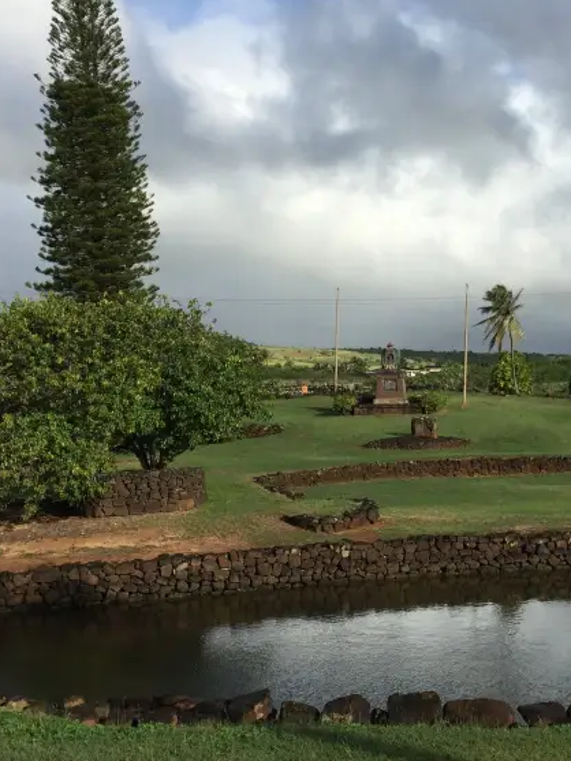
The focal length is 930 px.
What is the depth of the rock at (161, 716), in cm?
776.2
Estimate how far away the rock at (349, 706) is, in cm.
766.8
